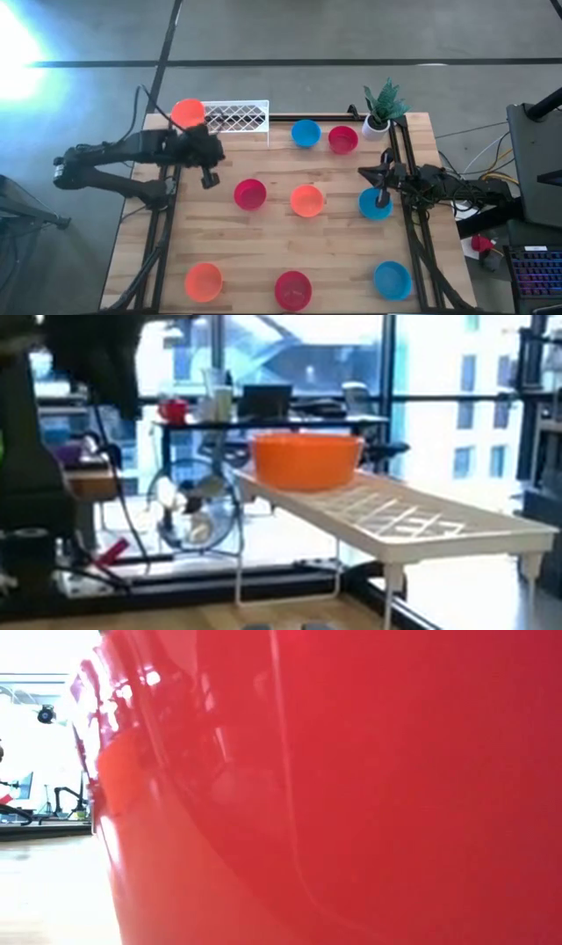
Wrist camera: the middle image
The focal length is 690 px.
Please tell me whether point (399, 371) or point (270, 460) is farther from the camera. Point (399, 371) sits farther back.
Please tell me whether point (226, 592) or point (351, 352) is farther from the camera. Point (351, 352) is the farther one.
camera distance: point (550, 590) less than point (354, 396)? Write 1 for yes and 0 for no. 1
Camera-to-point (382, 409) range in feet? It's 14.6 ft away.
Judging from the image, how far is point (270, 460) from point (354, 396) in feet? The distance is about 12.2 ft.
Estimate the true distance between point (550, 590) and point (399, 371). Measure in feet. Somewhere around 5.4 ft.
